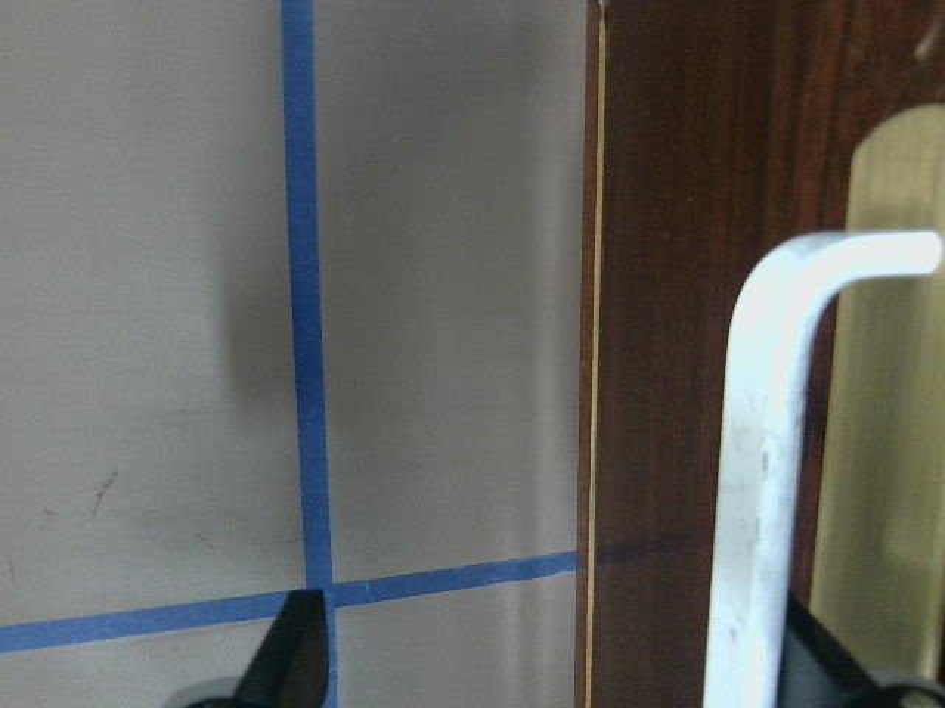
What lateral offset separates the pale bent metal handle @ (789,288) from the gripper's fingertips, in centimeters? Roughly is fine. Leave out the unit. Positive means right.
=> 4
